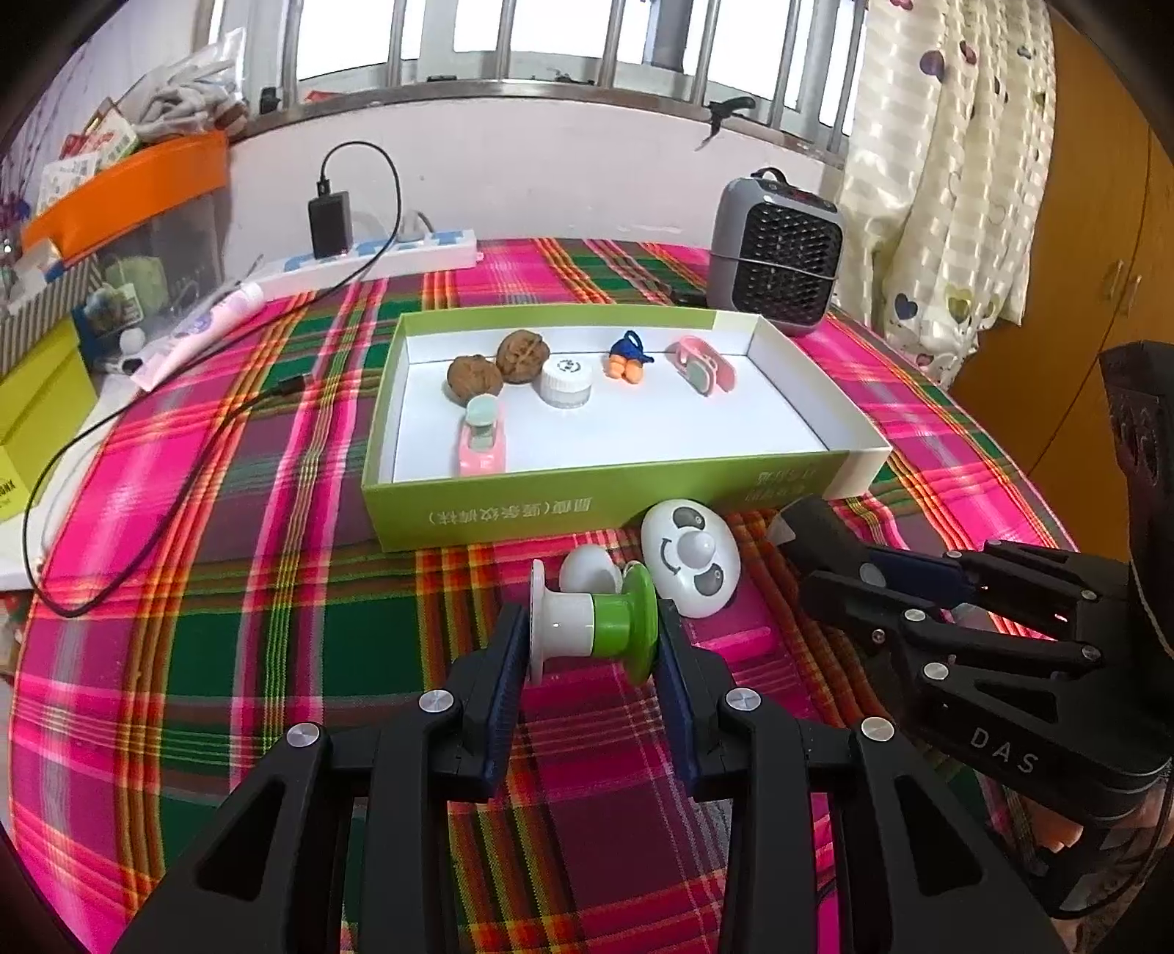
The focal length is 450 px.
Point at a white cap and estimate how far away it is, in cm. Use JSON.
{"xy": [564, 382], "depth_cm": 22.5}
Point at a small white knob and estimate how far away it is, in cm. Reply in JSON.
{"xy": [588, 569], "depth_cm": 14.2}
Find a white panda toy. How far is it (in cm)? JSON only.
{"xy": [690, 558], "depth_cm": 15.3}
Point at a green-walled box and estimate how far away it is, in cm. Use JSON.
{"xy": [513, 514], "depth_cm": 16.2}
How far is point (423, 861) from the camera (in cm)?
4.2
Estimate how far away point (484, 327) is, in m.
0.251
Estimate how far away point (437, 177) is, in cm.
44.7
